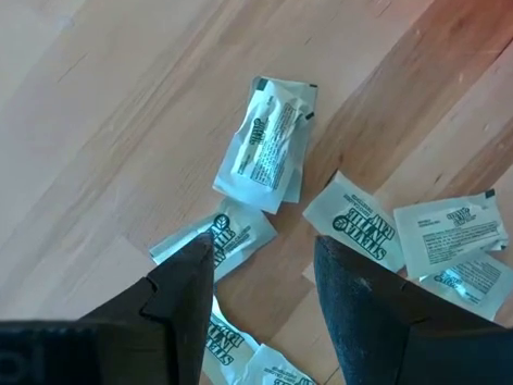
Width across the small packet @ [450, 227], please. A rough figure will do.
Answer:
0.03 metres
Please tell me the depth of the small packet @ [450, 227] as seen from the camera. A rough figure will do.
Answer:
0.18 metres
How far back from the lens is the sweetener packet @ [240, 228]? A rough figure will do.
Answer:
0.18 metres
